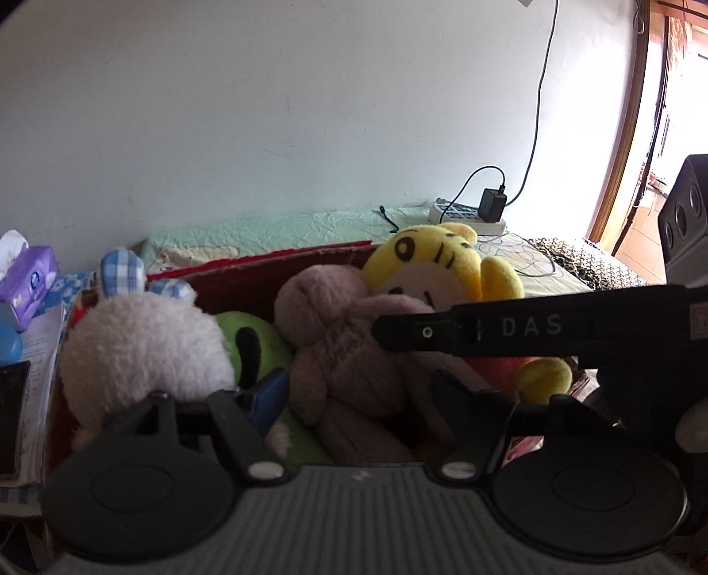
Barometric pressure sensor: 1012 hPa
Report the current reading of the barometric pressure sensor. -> 1012 hPa
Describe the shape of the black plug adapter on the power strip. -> The black adapter is roughly a rectangular block.
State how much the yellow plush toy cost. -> I can't tell the price of the yellow plush toy from the photo.
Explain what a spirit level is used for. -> A spirit level is used to check whether a surface is perfectly horizontal or vertical.
How far away from the viewer does the wall near <266, 111> sit? Reply in plain English. -> Close to 48.5 centimeters.
Find the distance between the green toy near <248, 341> and the camera. Reply in plain English. -> Around 12.6 centimeters.
How far does the camera sit from the bear near <336, 354>? Reply in plain English. -> Depth: 16.8 centimeters.
How far is the green toy near <248, 341> located from the point near <142, 345>? Reply in plain English. -> Close to 4.6 centimeters.
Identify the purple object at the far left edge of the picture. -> It looks like a purple pack of tissues.
